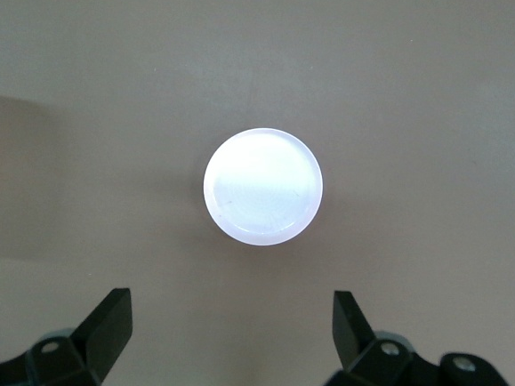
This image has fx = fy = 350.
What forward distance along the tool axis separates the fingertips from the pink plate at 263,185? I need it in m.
0.386

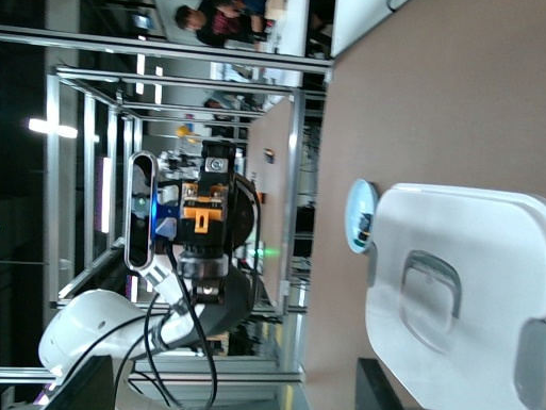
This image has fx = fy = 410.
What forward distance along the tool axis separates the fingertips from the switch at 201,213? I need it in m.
0.202

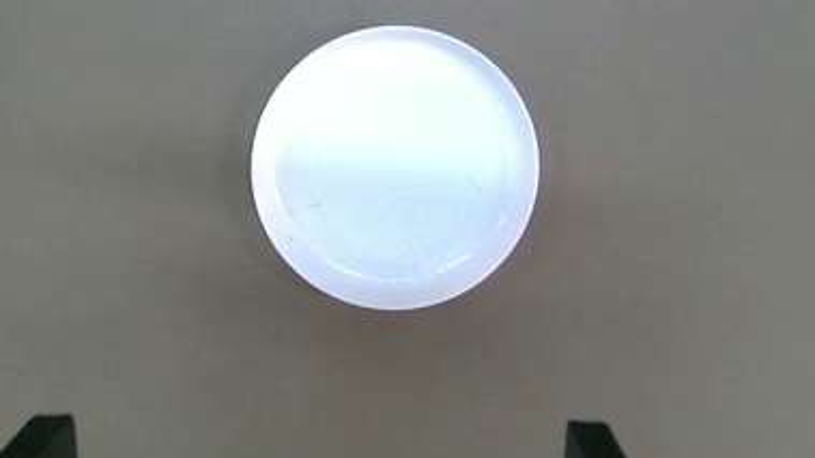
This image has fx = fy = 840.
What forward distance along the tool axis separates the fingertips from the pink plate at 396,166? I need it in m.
0.387

